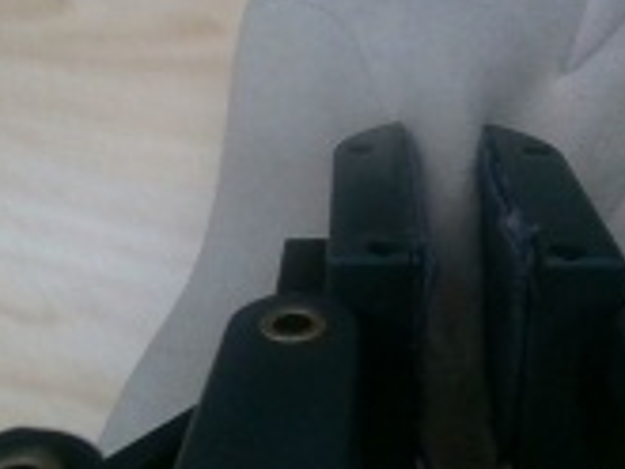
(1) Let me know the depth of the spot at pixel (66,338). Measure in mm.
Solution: approximately 189 mm
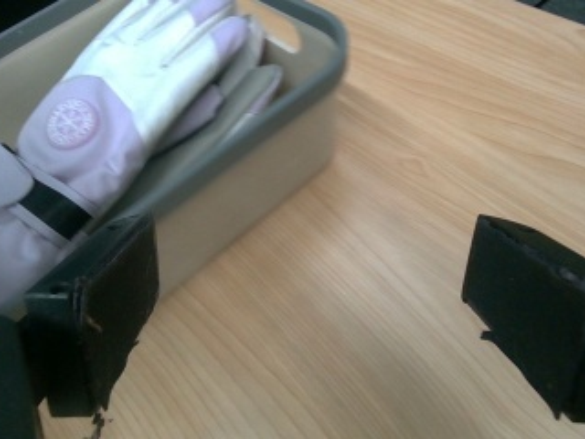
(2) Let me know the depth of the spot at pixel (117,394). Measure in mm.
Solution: approximately 212 mm
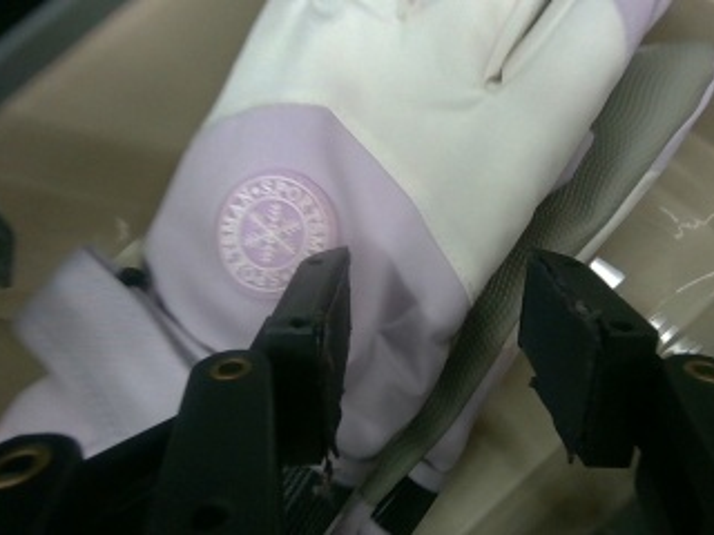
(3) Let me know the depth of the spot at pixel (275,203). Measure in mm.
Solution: approximately 113 mm
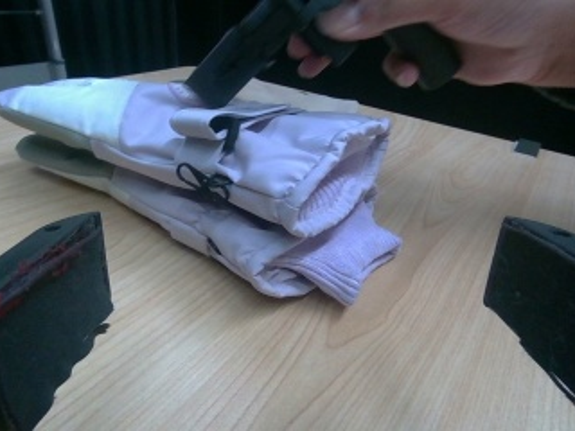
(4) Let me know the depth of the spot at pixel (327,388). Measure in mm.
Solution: approximately 149 mm
